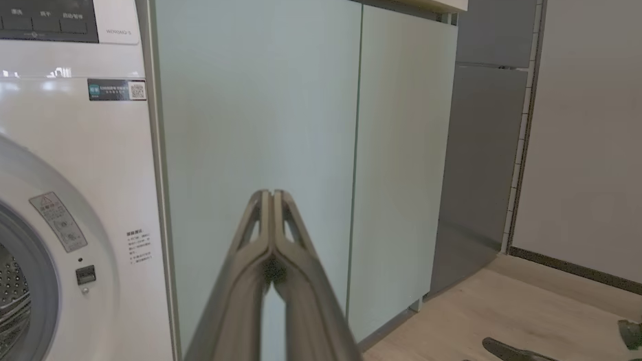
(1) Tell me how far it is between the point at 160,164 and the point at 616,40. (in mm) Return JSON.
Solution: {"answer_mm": 1522}
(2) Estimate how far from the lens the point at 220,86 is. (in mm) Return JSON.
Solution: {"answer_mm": 451}
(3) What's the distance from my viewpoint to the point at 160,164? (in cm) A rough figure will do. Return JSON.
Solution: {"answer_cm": 41}
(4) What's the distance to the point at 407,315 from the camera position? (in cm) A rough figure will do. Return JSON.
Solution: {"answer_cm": 117}
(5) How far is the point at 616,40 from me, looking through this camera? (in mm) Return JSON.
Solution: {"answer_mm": 1200}
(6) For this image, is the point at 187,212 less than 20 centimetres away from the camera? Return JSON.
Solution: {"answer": false}
